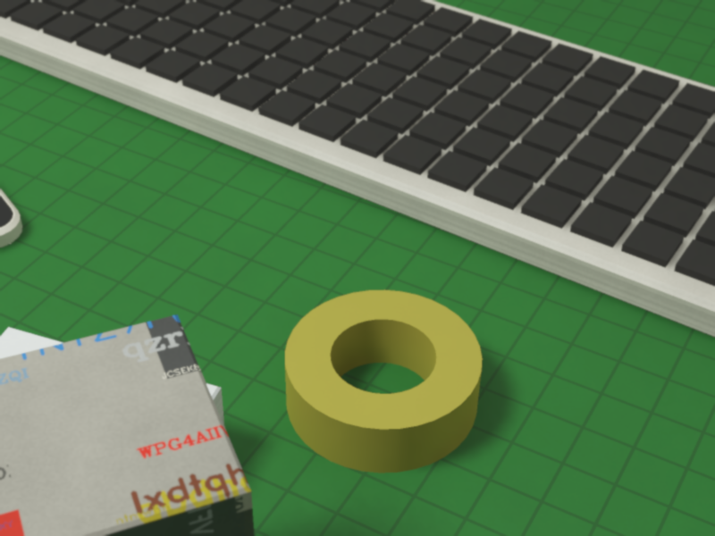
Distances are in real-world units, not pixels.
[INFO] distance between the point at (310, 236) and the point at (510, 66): 12 centimeters
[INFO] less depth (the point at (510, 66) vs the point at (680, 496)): the point at (680, 496)
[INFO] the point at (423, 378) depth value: 38 centimeters
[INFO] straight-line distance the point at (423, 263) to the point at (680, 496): 12 centimeters
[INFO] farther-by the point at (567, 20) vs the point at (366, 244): 13 centimeters
